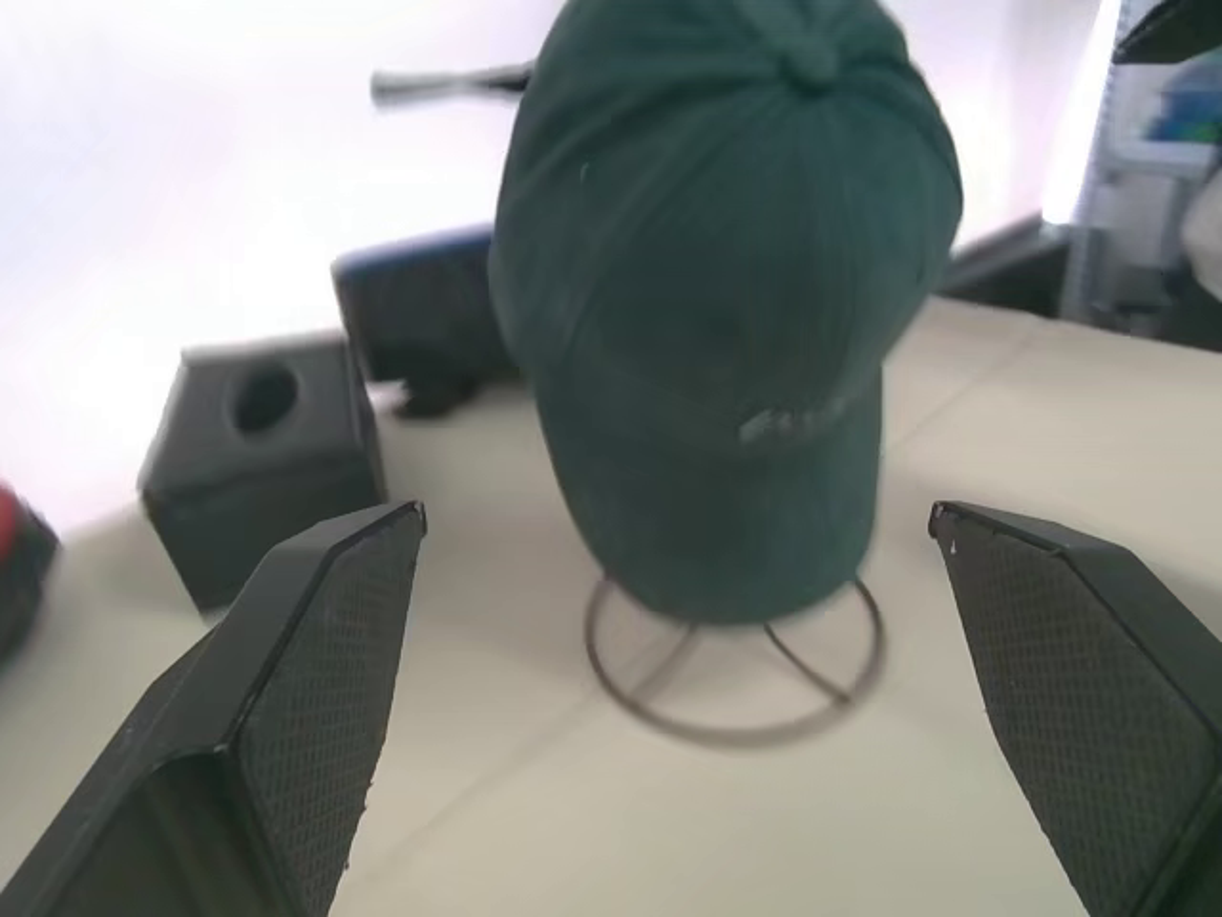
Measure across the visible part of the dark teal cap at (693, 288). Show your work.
True size ≈ 13.7 cm
Edges: (495, 239), (897, 340)
Size in pixels = √((897 − 495)² + (340 − 239)²) = 414 px
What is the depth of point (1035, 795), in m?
0.079
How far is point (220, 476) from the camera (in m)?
0.413
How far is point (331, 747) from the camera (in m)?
0.071
